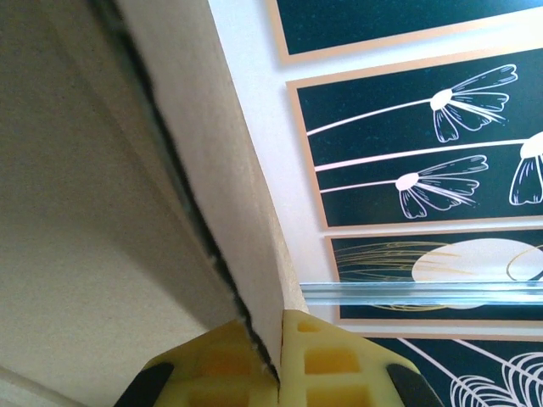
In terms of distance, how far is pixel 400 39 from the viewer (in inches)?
13.45

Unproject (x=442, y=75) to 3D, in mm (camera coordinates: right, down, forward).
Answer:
(192, -144, 369)

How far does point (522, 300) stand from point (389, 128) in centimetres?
59.1

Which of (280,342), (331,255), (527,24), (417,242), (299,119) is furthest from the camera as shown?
(331,255)

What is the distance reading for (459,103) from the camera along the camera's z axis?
395mm

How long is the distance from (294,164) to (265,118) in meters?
0.09

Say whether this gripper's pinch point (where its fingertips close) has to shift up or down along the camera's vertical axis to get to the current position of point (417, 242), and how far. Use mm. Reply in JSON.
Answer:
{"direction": "down", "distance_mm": 37}

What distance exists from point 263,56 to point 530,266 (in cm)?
68.6

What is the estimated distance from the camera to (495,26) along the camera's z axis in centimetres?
32.3

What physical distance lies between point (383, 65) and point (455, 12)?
7.9cm

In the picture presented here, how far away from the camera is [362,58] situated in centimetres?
36.2

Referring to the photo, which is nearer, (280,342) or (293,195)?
(280,342)

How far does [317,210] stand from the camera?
0.60 metres

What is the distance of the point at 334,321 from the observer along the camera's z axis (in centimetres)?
81.4

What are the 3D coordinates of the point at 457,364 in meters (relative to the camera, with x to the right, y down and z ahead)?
(0.397, 0.336, 0.702)

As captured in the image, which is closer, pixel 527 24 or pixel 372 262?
pixel 527 24

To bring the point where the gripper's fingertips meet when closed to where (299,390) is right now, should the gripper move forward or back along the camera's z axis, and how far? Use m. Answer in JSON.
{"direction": "back", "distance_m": 0.037}

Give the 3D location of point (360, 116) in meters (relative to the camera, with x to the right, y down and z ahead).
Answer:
(0.114, -0.113, 0.425)

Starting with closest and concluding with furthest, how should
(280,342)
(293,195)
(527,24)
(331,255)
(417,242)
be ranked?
(280,342) → (527,24) → (293,195) → (417,242) → (331,255)

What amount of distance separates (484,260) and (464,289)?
4.65 inches

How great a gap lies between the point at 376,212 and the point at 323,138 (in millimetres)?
197

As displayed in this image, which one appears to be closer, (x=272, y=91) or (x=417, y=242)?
(x=272, y=91)

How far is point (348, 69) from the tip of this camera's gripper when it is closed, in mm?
347

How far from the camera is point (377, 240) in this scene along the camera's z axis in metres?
0.66

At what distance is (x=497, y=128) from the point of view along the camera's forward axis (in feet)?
1.37

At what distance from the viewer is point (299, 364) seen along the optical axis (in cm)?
6.5

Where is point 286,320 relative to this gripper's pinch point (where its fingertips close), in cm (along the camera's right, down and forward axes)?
(0.3, -0.6, -1.1)
